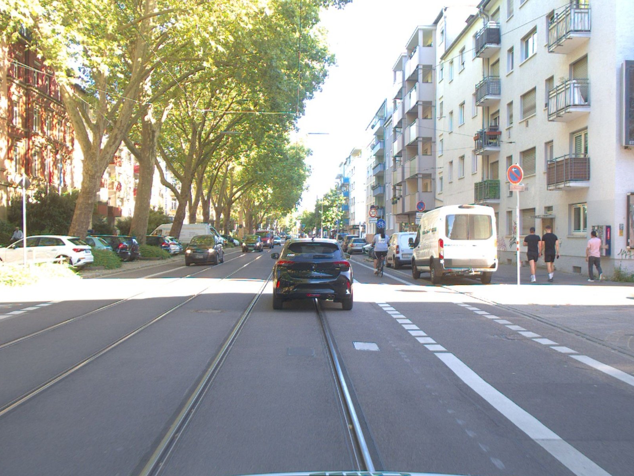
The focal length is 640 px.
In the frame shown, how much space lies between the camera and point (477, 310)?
13.7 metres

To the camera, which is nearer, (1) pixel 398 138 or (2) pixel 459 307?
(2) pixel 459 307

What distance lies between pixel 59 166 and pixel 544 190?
43.5m

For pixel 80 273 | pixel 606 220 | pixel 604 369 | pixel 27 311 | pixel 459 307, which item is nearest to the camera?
pixel 604 369

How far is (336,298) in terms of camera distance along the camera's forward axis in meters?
12.8

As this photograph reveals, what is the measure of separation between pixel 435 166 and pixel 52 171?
29302mm

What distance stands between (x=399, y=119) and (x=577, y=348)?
52.1 metres

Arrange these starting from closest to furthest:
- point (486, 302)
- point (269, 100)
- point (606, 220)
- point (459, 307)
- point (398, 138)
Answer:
point (459, 307) → point (486, 302) → point (606, 220) → point (269, 100) → point (398, 138)

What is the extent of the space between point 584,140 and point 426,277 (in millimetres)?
8108

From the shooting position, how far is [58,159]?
183 feet

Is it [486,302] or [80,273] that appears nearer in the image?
[486,302]

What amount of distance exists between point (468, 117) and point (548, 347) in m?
33.1

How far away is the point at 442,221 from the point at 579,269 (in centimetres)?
779

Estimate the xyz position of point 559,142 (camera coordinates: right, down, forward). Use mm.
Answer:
(10310, -3878, 27065)

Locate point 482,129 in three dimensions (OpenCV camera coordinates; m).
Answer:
(9.75, -6.06, 37.42)

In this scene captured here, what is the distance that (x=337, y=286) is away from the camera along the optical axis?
12724 mm

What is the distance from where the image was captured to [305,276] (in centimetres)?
1273

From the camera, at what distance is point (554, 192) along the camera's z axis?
27.5 m

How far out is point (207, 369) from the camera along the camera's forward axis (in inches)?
291

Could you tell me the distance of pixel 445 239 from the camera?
21027 millimetres

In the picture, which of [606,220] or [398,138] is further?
[398,138]

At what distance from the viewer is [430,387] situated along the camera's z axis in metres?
6.79

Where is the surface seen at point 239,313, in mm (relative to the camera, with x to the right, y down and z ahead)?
(-1538, 1416, 12710)
